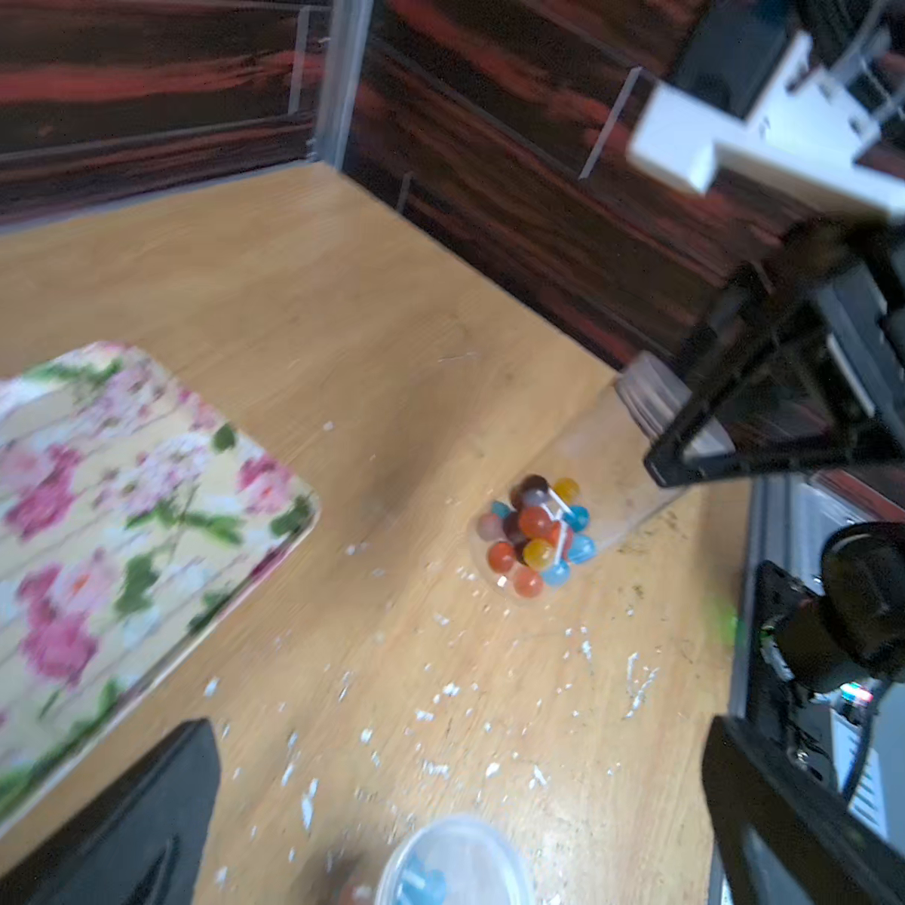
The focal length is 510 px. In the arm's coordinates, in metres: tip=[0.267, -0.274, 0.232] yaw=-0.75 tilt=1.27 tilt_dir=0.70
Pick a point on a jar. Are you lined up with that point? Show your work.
Jar: at (593, 485)
Where the gripper would land if lowered vertically: (294, 894)
Gap right in the picture ~ 0.085 m
Gap up in the picture ~ 0.122 m
Picture right, in the arm's axes = (cos(yaw), sin(yaw)) = (cos(-0.75), sin(-0.75)) = (0.732, -0.682)
Picture up, in the arm's axes = (-sin(yaw), cos(yaw)) = (0.682, 0.732)
Move = gap right * picture right + gap up * picture up = 0.085 * (0.732, -0.682) + 0.122 * (0.682, 0.732) = (0.145, 0.031) m
New position = tip + move = (0.267, -0.274) + (0.145, 0.031) = (0.412, -0.243) m
Distance to move = sqrt(0.145**2 + 0.031**2) = 0.148 m
Lined up (within 0.02 m)? 0.148 >= 0.02, so no
